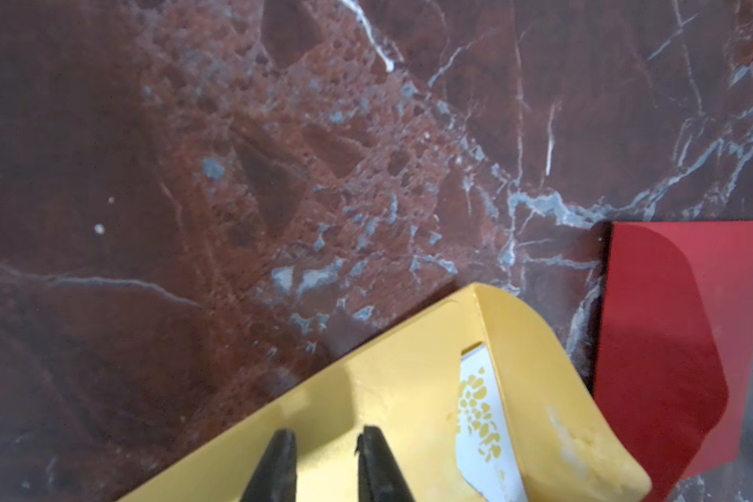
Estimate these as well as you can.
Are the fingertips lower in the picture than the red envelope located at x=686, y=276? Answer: yes
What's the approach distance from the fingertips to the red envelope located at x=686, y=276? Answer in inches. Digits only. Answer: 1.4
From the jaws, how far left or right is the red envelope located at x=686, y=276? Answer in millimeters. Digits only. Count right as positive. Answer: +116
